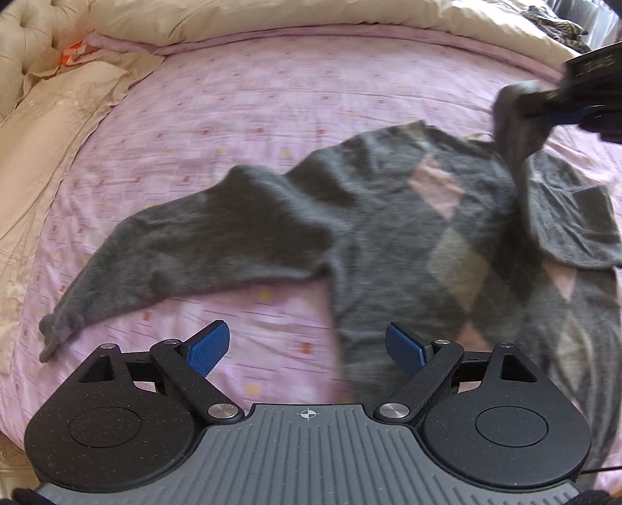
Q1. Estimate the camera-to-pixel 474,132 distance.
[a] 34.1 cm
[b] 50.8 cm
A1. a

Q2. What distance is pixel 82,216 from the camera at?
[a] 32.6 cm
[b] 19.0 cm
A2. a

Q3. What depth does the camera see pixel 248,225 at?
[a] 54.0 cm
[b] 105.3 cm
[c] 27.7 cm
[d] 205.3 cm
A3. c

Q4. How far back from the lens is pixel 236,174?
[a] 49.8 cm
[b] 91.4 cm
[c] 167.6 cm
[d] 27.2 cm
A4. d

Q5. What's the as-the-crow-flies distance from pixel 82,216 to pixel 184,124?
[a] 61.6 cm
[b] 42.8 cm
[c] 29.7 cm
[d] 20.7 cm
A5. d

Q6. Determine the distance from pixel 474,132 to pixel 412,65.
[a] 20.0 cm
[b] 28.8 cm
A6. a

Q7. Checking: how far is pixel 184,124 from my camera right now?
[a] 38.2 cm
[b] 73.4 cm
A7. a

